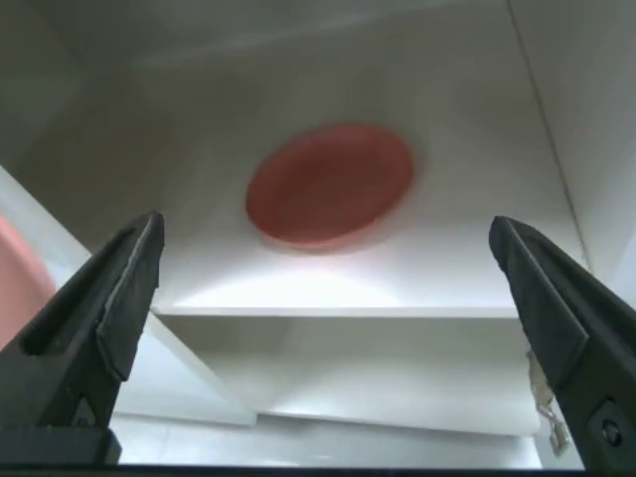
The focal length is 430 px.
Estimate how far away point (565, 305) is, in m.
0.087
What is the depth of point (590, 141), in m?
0.299
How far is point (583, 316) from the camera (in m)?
0.083
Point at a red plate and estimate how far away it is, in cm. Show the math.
Location: (330, 184)
Endpoints: (272, 240), (389, 128)
Size in pixels = sqrt((389 - 272)^2 + (240 - 128)^2) = 162 px
Actual size ≈ 16.9 cm
Distance = focal length * actual size / size in pixels = 430 * 16.9 / 162 = 44.9 cm
